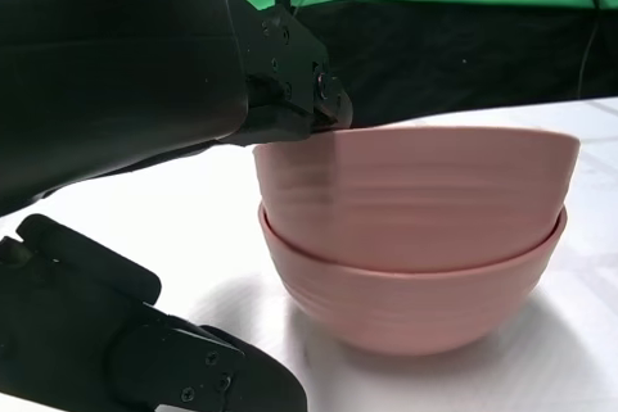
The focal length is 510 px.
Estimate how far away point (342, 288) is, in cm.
17.6
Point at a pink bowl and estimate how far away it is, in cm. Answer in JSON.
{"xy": [418, 198], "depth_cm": 15.4}
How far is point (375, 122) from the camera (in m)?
0.834
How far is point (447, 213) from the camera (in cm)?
15.5
